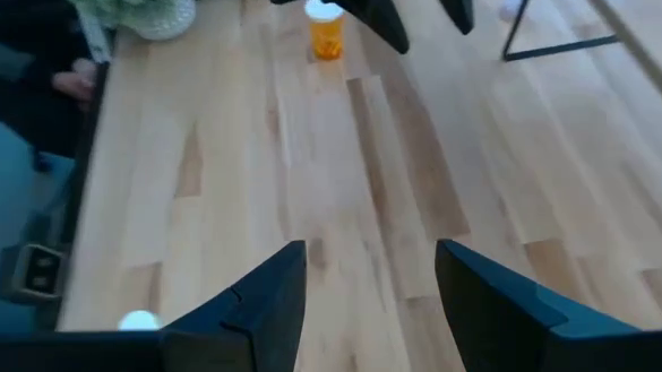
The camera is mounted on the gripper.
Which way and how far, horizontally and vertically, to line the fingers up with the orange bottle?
Shift 1.2 inches left and 3.2 inches up.
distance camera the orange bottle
Around 17.7 inches.
